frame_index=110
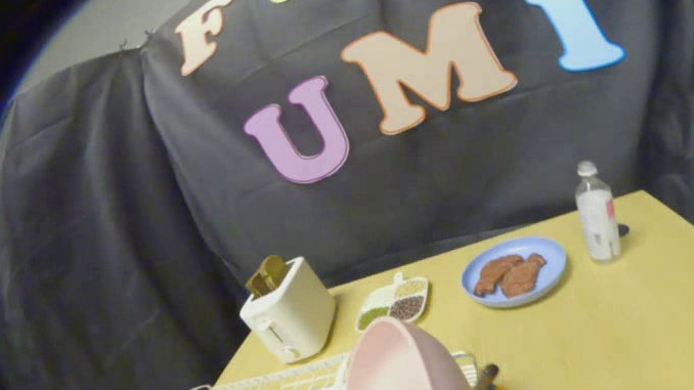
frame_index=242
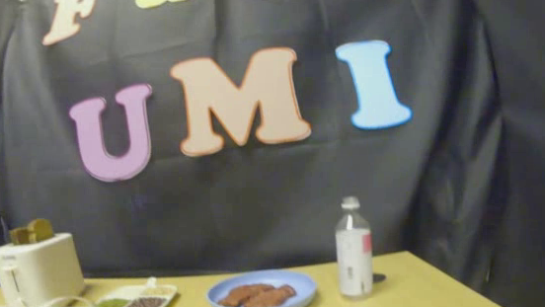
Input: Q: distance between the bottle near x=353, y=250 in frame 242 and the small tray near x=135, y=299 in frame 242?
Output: about 429 mm
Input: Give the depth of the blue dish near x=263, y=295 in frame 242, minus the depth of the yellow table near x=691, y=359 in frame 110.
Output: 335 mm
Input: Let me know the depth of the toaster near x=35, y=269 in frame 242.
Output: about 454 mm
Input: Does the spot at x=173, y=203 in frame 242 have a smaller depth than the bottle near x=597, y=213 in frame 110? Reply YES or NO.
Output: NO
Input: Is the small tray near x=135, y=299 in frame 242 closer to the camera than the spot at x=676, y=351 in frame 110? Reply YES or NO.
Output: NO
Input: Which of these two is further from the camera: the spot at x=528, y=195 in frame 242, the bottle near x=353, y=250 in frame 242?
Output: the spot at x=528, y=195 in frame 242
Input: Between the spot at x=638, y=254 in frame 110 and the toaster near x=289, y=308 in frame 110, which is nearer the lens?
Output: the spot at x=638, y=254 in frame 110
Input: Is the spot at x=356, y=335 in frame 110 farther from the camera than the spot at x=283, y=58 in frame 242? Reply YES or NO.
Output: NO
